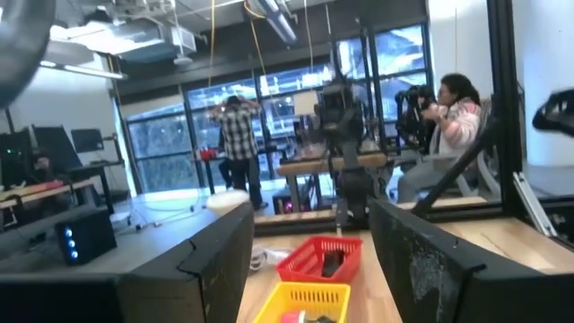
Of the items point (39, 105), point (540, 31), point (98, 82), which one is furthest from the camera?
point (98, 82)

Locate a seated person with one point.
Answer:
(448, 111)

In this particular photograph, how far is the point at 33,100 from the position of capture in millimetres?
3628

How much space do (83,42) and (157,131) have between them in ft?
4.929

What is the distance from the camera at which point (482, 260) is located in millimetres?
62

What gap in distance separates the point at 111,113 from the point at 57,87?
80.9 cm

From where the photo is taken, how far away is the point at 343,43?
3808mm

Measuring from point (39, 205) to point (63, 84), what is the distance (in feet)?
6.099

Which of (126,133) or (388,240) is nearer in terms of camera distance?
(388,240)

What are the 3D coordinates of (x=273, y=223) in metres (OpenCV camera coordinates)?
(-0.048, 0.178, 0.871)

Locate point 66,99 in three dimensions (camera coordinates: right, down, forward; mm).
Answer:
(-3087, -906, 3990)

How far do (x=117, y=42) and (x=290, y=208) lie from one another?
11.013 ft

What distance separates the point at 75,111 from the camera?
13.413 ft

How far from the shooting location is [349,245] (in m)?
0.577

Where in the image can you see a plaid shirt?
(238, 135)

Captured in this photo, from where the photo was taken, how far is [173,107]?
14.919 ft

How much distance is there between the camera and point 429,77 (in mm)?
3635

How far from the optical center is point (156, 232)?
12.690ft

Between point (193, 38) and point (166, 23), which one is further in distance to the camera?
point (193, 38)
